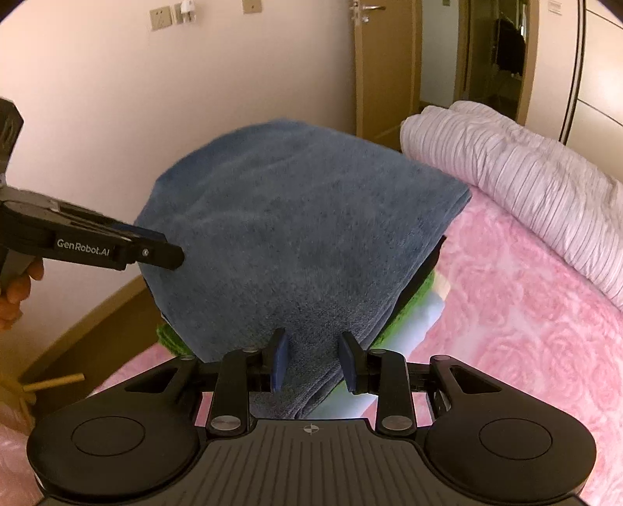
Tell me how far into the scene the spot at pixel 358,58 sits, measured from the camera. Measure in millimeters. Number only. 1143
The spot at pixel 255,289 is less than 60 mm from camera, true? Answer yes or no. No
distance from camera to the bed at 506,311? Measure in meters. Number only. 0.403
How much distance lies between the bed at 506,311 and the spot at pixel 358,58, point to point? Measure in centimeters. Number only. 134.7
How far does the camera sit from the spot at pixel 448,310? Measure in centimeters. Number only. 41.0
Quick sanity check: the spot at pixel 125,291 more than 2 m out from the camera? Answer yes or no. No
